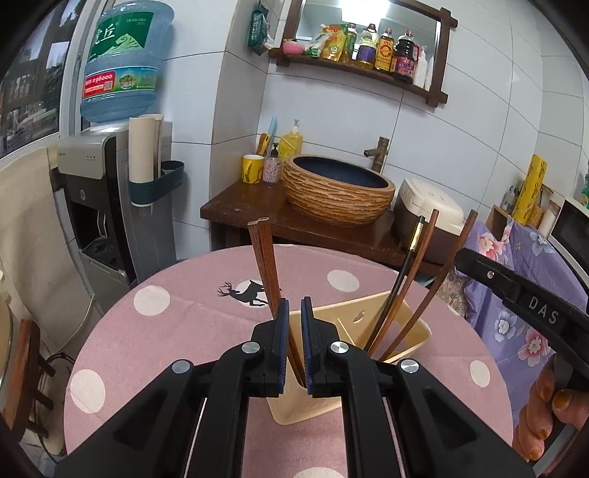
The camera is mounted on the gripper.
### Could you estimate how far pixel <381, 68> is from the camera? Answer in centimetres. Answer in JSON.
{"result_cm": 61.4}

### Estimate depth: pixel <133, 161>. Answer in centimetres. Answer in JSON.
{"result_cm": 41.1}

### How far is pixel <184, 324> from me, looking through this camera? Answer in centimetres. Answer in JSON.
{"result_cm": 30.6}

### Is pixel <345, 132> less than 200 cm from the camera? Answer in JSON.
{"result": true}

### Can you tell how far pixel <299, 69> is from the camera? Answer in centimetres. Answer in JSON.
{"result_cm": 73.8}

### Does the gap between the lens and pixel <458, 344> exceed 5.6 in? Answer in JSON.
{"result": true}

